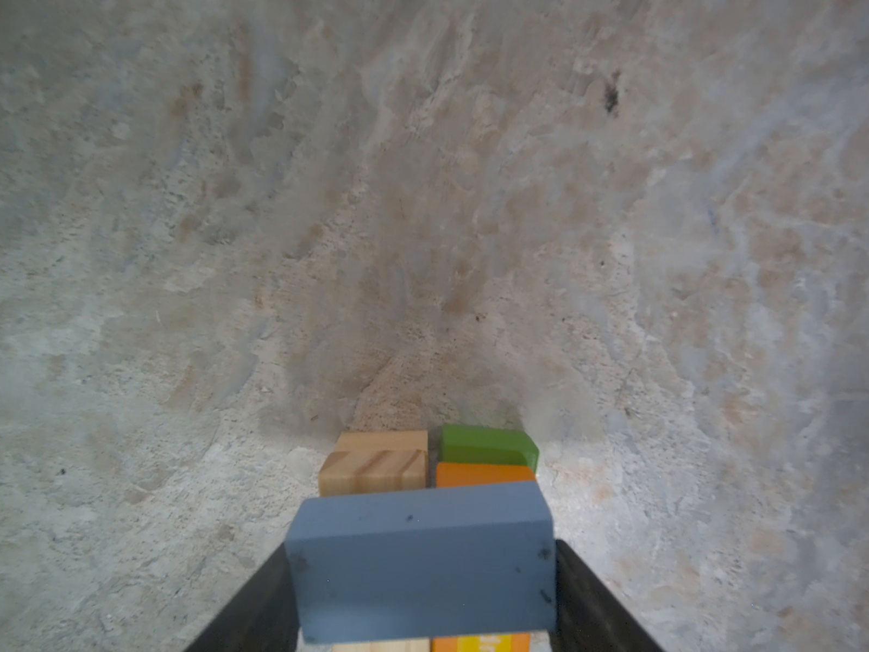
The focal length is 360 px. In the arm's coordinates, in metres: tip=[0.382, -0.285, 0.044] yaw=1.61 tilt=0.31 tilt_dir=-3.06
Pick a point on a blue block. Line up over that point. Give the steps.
Blue block: pixel (430, 562)
Going straight down, the gripper lands at: (418, 559)
Gap right in the image ≈ 0.002 m
Gap up in the image ≈ 0.006 m
Image right, in the arm's axes = (cos(yaw), sin(yaw)) = (cos(1.61), sin(1.61)) = (-0.039, 0.999)
Image up, in the arm's axes = (-sin(yaw), cos(yaw)) = (-0.999, -0.039)
Move = gap right * image right + gap up * image up = 0.002 * (-0.039, 0.999) + 0.006 * (-0.999, -0.039) = (-0.006, 0.002) m
Target = tip + move = (0.382, -0.285) + (-0.006, 0.002) = (0.376, -0.283) m
Distance to move = sqrt((-0.006)^2 + 0.002^2) = 0.006 m
Already lined up (within 0.02 m)? 0.006 < 0.02, so yes
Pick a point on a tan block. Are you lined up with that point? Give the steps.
Tan block: pixel (354, 471)
Going straight down, the gripper lands at: (418, 559)
Gap right in the image ≈ -0.018 m
Gap up in the image ≈ 0.018 m
Image right, in the arm's axes = (cos(yaw), sin(yaw)) = (cos(1.61), sin(1.61)) = (-0.039, 0.999)
Image up, in the arm's axes = (-sin(yaw), cos(yaw)) = (-0.999, -0.039)
Move = gap right * image right + gap up * image up = -0.018 * (-0.039, 0.999) + 0.018 * (-0.999, -0.039) = (-0.017, -0.019) m
Target = tip + move = (0.382, -0.285) + (-0.017, -0.019) = (0.365, -0.304) m
Distance to move = sqrt((-0.017)^2 + (-0.019)^2) = 0.025 m
Lined up (within 0.02 m)? 0.025 >= 0.02, so no
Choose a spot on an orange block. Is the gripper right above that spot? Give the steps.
Orange block: pixel (455, 474)
Going straight down, the gripper lands at: (418, 559)
Gap right in the image ≈ 0.011 m
Gap up in the image ≈ 0.014 m
Image right, in the arm's axes = (cos(yaw), sin(yaw)) = (cos(1.61), sin(1.61)) = (-0.039, 0.999)
Image up, in the arm's axes = (-sin(yaw), cos(yaw)) = (-0.999, -0.039)
Move = gap right * image right + gap up * image up = 0.011 * (-0.039, 0.999) + 0.014 * (-0.999, -0.039) = (-0.014, 0.010) m
Target = tip + move = (0.382, -0.285) + (-0.014, 0.010) = (0.368, -0.275) m
Distance to move = sqrt((-0.014)^2 + 0.010^2) = 0.017 m
Lined up (within 0.02 m)? 0.017 < 0.02, so yes
